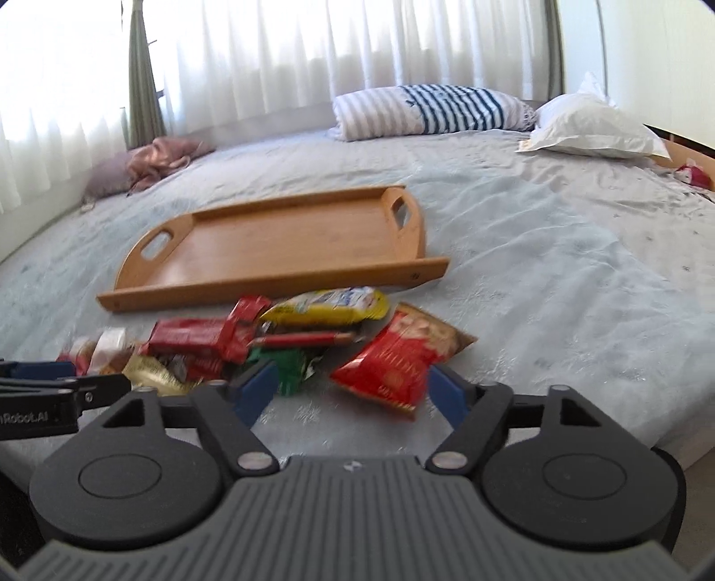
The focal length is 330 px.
Looking at this photo, what's the depth of the surface at (545,301)?
Answer: The z-distance from the camera to the surface at (545,301) is 251 millimeters.
Looking at this photo, what's the depth of the surface at (464,561)?
Answer: The z-distance from the camera to the surface at (464,561) is 32 millimeters.
Looking at this photo, what's the depth of the surface at (438,269)?
Answer: The z-distance from the camera to the surface at (438,269) is 288 millimeters.
Looking at this photo, what's the depth of the surface at (336,179)?
Answer: The z-distance from the camera to the surface at (336,179) is 643 millimeters.
Looking at this photo, what's the depth of the surface at (292,16)?
Answer: The z-distance from the camera to the surface at (292,16) is 1303 millimeters.
Looking at this photo, what's the depth of the surface at (115,371)?
Answer: The z-distance from the camera to the surface at (115,371) is 210 millimeters.
